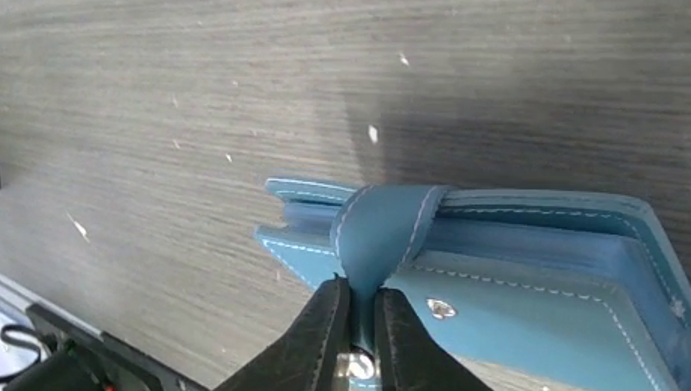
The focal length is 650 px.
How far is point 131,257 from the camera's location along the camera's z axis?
0.379m

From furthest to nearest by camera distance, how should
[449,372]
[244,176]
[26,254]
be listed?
[26,254]
[244,176]
[449,372]

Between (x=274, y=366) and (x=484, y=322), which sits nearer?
(x=274, y=366)

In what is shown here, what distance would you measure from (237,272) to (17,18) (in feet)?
0.545

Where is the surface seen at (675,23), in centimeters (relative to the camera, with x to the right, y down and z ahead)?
(6.6, -3.4, 12.8)

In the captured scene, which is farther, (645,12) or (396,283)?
(396,283)

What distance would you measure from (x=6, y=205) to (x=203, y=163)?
295 mm

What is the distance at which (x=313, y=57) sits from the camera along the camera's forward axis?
200 mm

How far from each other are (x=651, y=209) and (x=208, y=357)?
295mm

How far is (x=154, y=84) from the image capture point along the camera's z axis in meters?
0.270

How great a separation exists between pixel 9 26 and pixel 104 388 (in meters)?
0.287

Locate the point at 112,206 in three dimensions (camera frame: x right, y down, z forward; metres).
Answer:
(-0.128, 0.007, 0.362)

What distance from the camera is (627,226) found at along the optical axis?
0.139m

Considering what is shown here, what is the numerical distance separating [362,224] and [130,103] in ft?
0.583

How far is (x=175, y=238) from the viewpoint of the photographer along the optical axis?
328 millimetres

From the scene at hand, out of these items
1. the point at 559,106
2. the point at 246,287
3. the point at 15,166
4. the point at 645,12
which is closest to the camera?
the point at 645,12

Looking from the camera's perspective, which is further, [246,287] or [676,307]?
[246,287]

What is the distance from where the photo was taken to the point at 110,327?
0.474 m

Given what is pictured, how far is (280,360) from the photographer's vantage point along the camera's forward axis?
0.314 ft

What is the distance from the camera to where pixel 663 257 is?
0.452 ft

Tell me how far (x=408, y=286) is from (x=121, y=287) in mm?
309

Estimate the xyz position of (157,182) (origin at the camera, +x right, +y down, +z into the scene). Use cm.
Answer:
(-8.8, -0.6, 31.0)

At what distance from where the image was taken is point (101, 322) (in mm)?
483
